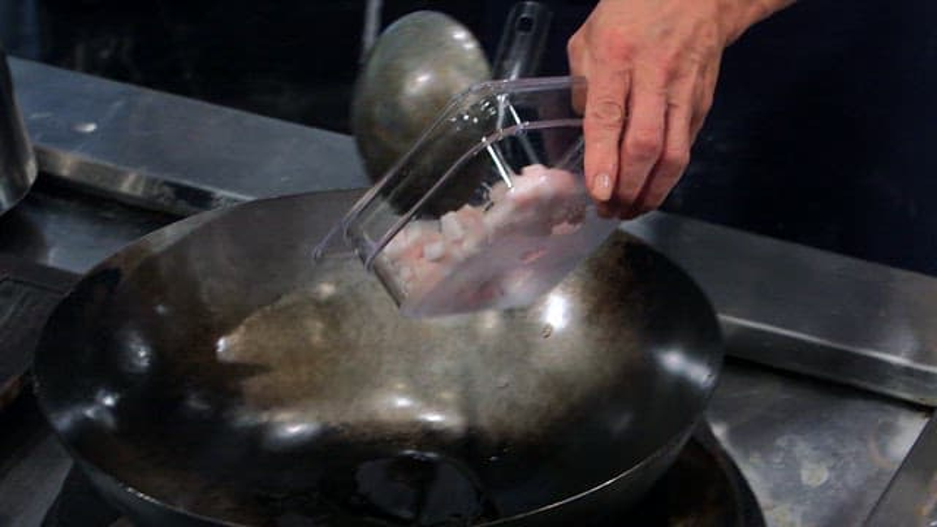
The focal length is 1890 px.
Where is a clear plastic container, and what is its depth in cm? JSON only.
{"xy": [480, 204], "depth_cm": 101.5}
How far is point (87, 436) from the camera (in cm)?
101.1
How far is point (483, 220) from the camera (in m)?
0.997
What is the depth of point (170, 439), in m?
1.083
